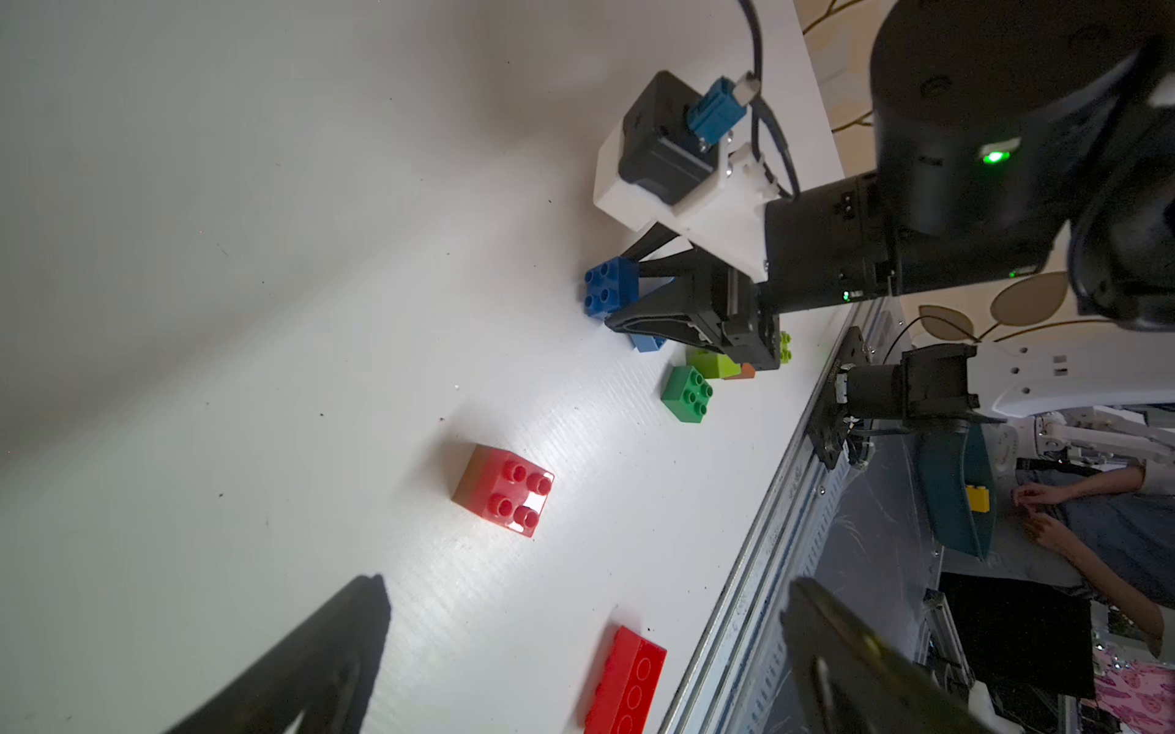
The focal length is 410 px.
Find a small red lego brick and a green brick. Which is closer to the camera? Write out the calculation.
Small red lego brick: pixel (503, 487), depth ≈ 20.0 cm
Green brick: pixel (687, 393), depth ≈ 31.6 cm
Compare the depths: 20.0 < 31.6
Closer to the camera: small red lego brick
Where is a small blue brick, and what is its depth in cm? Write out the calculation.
Location: (614, 279)
Edges: (584, 301), (638, 271)
Size in pixels = √((638 - 584)² + (301 - 271)²) = 62 px
Physical size ≈ 4.1 cm
Depth = focal length × physical size / size in pixels = 410 × 4.1 / 62 = 27.1 cm
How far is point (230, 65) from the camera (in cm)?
17.2
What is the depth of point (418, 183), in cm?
21.8
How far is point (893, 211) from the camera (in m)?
0.18
